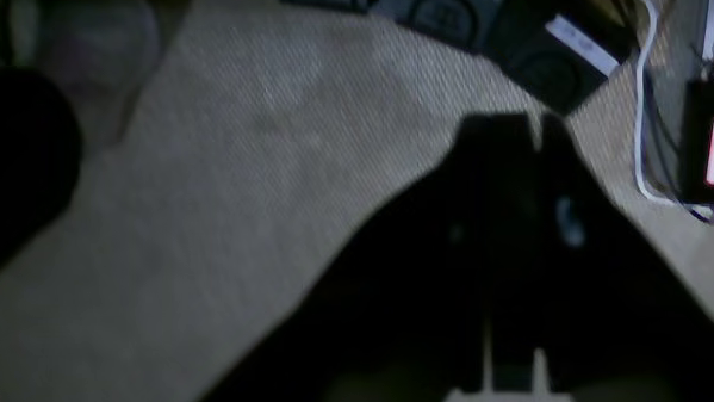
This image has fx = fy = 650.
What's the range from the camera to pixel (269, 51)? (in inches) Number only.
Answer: 26.6
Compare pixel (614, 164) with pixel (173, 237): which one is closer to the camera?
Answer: pixel (614, 164)
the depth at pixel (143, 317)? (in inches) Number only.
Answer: 35.7
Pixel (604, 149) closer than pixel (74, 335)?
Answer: Yes.
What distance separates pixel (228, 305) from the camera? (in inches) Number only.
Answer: 34.0
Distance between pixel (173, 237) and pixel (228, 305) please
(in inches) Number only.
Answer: 4.3
